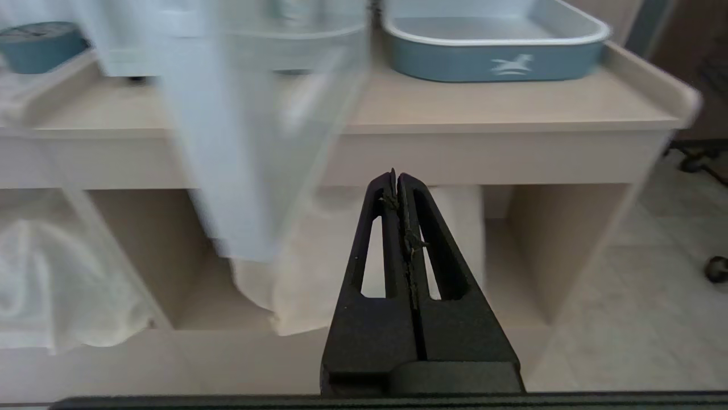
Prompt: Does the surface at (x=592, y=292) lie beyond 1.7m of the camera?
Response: no

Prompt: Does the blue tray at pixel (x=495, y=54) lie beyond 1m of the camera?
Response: no

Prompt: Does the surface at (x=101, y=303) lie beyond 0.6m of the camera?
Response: yes

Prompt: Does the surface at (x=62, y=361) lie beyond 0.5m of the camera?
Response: yes

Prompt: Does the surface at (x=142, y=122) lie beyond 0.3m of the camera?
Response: yes

